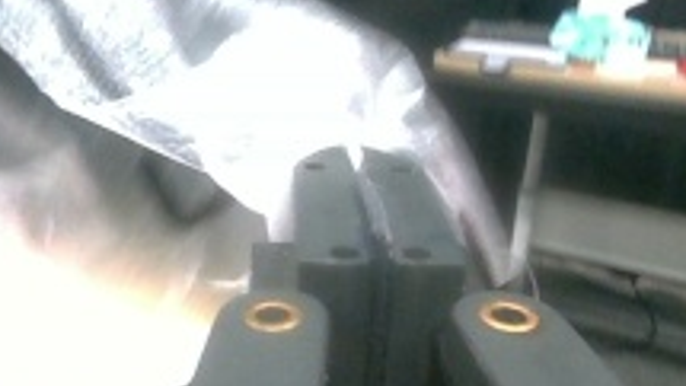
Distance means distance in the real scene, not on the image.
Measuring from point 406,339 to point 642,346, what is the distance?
6.027ft

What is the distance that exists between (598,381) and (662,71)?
1.18 meters

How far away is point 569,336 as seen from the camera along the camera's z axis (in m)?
0.07

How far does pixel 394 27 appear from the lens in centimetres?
197.2

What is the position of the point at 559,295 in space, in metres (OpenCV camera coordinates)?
(0.569, 0.269, 1.873)

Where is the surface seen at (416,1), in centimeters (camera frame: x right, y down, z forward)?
(19.8, -52.5, 191.3)

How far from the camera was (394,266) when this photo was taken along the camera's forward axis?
3.14 inches

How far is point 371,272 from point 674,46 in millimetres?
1349

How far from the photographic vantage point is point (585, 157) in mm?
1602

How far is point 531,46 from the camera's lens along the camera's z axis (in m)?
1.27

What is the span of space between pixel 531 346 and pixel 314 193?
0.131 feet

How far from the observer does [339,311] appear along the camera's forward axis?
0.269 feet

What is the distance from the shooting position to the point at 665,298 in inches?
76.11

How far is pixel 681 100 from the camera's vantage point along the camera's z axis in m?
1.04

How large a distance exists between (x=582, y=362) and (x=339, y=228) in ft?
0.11

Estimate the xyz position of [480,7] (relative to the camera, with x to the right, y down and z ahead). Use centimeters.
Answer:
(35.4, -48.2, 182.7)

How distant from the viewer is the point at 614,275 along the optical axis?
198.4 centimetres

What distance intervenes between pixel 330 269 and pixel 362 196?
0.073 ft
